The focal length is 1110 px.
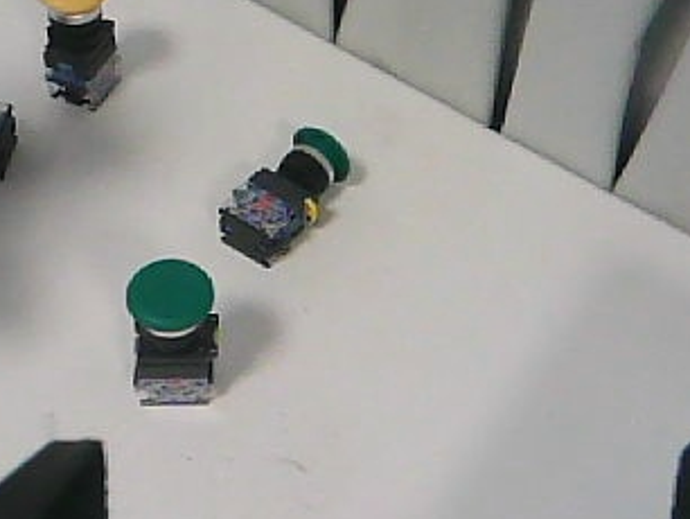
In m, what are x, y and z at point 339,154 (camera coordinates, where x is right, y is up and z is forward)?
(-0.003, 0.058, 0.613)

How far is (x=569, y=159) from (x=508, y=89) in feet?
0.18

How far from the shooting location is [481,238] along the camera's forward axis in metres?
0.62

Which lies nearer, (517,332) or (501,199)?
(517,332)

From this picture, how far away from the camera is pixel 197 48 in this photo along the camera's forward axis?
0.70 m

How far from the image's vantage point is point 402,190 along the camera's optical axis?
0.64 metres

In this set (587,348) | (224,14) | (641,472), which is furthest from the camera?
(224,14)

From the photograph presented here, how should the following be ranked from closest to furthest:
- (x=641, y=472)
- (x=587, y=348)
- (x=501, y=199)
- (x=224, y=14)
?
1. (x=641, y=472)
2. (x=587, y=348)
3. (x=501, y=199)
4. (x=224, y=14)

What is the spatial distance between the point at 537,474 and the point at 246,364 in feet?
0.51

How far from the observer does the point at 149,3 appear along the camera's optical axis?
0.72 metres

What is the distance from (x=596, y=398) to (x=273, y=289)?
177 mm

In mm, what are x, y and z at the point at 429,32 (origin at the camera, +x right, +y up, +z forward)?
(50, 133, 649)

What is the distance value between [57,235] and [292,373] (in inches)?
5.92

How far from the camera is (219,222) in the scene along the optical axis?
24.25 inches

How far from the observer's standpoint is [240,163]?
64.2cm

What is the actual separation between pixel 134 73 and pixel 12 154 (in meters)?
0.09

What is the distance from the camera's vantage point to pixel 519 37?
625 mm

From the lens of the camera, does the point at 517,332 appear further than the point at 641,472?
Yes

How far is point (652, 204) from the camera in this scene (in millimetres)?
636

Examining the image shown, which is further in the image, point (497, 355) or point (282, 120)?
point (282, 120)

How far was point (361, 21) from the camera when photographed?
0.69 meters

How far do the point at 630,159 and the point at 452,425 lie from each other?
0.19 meters

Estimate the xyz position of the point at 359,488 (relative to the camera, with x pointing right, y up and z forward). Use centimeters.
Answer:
(0.7, -10.8, 52.4)
